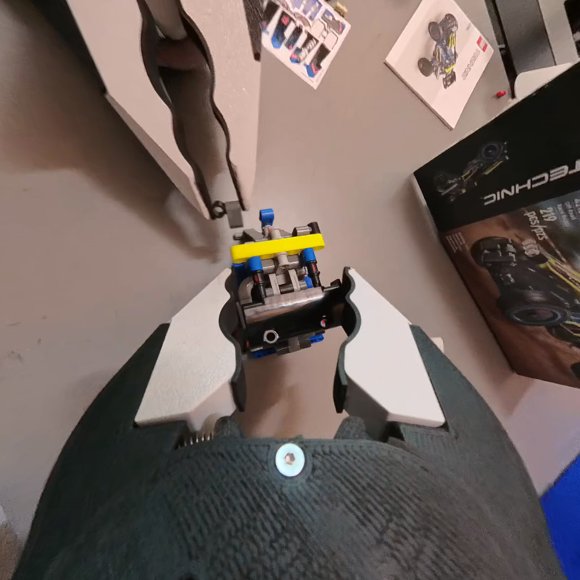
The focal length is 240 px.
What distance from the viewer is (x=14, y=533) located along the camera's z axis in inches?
5.57

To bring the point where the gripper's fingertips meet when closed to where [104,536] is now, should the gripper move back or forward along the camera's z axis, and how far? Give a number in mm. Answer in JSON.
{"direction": "back", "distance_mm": 112}

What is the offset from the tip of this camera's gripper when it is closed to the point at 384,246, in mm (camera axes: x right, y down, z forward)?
(91, -27, 83)

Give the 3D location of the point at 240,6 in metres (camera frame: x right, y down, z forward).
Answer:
(-0.020, -0.116, 0.099)

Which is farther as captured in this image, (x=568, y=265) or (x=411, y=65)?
(x=411, y=65)

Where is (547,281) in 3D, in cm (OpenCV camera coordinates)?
(21.0, -0.7, 19.9)

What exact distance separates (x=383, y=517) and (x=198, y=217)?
7.50 inches

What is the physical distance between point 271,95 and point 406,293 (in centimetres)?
21.8

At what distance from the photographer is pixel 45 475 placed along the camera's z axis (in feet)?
0.484

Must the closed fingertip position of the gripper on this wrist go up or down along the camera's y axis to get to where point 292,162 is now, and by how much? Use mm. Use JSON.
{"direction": "up", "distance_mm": 96}

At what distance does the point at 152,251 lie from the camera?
17.3 cm

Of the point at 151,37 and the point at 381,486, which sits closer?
the point at 381,486

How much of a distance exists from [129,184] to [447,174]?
26.1 cm

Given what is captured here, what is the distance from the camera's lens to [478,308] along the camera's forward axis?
270mm

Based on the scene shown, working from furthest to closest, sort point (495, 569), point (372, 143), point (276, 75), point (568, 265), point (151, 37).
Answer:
point (372, 143) > point (276, 75) > point (568, 265) > point (151, 37) > point (495, 569)

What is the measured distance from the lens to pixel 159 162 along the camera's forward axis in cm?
12.0

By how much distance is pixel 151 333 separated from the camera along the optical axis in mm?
170

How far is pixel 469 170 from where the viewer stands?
203 mm

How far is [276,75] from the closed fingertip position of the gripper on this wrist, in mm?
181

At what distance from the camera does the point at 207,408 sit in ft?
0.212

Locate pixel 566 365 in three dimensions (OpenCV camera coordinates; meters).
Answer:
(0.256, 0.070, 0.225)

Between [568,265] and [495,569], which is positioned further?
[568,265]

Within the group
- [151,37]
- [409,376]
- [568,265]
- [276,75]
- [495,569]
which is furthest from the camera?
[276,75]

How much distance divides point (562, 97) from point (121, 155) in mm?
282

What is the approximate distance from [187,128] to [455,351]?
323 mm

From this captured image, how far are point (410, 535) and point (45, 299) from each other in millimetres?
209

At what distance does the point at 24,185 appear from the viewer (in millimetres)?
153
